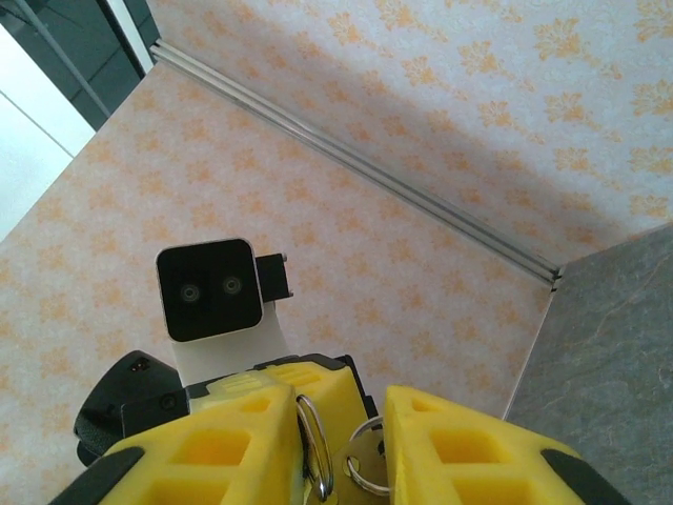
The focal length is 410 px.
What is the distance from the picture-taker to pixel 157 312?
74.7 centimetres

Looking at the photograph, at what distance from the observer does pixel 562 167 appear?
595mm

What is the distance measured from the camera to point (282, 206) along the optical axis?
0.825 meters

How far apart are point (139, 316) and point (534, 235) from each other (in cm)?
75.0

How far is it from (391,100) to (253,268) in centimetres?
54.7

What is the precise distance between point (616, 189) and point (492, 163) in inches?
7.02

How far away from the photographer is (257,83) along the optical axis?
0.819 metres

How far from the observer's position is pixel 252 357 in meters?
0.194

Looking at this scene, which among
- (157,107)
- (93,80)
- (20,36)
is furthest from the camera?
(93,80)

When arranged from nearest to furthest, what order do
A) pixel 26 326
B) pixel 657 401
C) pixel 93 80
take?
pixel 657 401, pixel 26 326, pixel 93 80

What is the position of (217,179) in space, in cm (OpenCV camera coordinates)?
(-24.8, -14.0, 82.3)

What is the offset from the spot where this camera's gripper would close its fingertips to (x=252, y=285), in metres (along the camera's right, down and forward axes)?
(-0.041, -0.018, 0.095)

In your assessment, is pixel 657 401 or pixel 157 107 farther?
pixel 157 107

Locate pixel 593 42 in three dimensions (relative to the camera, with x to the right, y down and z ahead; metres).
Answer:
(0.262, -0.214, 0.422)

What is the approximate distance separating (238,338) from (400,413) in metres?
0.132

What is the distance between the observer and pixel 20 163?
2.026 metres

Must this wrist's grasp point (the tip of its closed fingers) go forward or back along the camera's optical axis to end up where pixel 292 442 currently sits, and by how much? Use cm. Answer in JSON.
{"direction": "back", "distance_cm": 1.7}

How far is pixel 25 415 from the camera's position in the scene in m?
0.683

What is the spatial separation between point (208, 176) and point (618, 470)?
781 mm

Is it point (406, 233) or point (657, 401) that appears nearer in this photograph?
point (657, 401)

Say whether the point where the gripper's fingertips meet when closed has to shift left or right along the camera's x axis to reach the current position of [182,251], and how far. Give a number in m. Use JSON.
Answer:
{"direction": "left", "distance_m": 0.069}

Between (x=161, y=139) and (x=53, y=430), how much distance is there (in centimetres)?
56.0

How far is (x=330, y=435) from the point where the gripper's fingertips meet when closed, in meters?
0.013

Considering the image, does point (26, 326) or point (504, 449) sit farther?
point (26, 326)

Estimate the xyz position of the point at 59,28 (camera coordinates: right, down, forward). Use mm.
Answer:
(-1614, -1263, 2338)

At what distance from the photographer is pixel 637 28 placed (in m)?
0.391

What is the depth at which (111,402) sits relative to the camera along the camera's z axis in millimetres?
222
